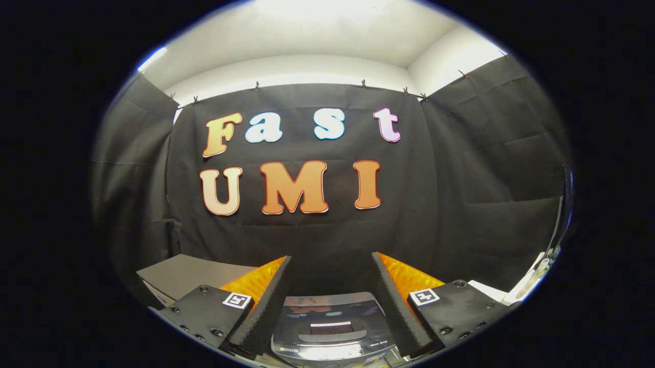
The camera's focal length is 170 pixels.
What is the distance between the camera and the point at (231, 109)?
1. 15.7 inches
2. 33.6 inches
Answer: 2
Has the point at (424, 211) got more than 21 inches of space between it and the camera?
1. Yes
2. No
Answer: 1
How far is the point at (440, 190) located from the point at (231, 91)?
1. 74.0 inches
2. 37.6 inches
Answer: 1
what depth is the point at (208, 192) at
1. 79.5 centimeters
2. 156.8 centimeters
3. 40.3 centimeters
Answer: 1
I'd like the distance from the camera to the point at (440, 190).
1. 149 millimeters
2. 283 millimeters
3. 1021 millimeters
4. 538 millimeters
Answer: 3
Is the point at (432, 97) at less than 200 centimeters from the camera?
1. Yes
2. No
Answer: 1
